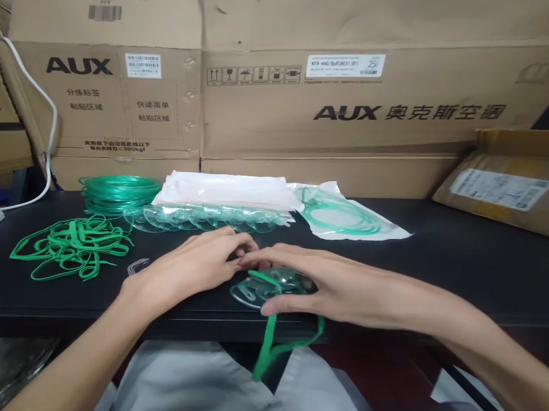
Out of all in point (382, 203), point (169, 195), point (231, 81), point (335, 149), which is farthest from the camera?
point (382, 203)

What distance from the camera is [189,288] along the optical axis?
0.185 metres

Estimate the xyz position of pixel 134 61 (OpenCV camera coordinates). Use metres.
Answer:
(-0.256, -0.359, 0.348)

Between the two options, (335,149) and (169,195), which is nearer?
(169,195)

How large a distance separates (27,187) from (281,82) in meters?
0.641

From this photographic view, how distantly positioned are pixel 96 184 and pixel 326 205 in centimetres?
48.3

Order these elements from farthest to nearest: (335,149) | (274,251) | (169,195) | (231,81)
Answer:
(335,149), (231,81), (169,195), (274,251)

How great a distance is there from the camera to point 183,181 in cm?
44.1

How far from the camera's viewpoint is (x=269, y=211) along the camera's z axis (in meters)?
0.380

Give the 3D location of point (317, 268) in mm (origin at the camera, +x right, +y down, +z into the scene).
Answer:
(33, 71, 211)

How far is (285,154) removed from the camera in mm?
537

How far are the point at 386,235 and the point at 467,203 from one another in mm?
312

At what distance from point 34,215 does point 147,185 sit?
10.43 inches

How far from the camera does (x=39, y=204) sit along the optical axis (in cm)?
38.2

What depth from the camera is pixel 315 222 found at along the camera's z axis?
462mm

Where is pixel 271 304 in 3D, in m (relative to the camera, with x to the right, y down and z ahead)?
(-0.005, 0.124, 0.223)

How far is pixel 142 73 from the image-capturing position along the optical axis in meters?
0.364

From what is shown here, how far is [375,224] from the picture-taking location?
48.4 centimetres

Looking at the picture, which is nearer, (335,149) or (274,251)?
(274,251)

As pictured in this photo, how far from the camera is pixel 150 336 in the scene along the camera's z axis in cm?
30.7

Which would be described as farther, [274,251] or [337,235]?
[337,235]

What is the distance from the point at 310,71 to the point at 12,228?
0.682 metres

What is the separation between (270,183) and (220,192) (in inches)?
5.22
